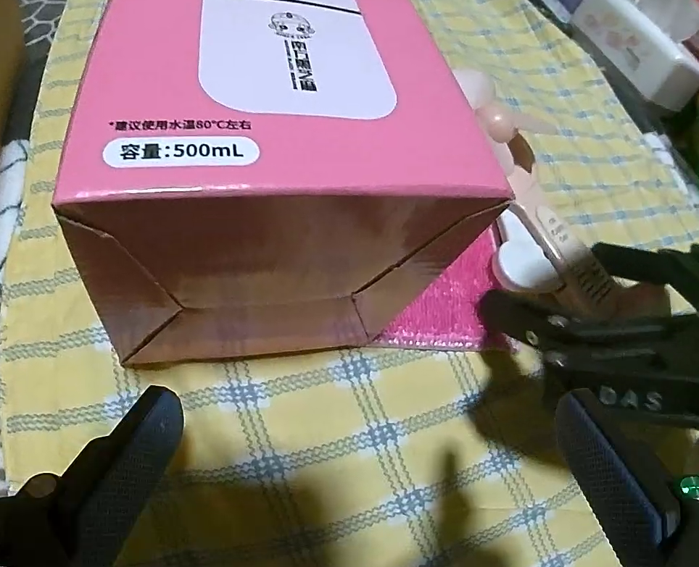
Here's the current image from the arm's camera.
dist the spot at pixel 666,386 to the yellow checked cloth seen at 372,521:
11 cm
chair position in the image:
no chair visible
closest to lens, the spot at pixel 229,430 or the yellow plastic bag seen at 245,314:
not found
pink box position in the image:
270,86
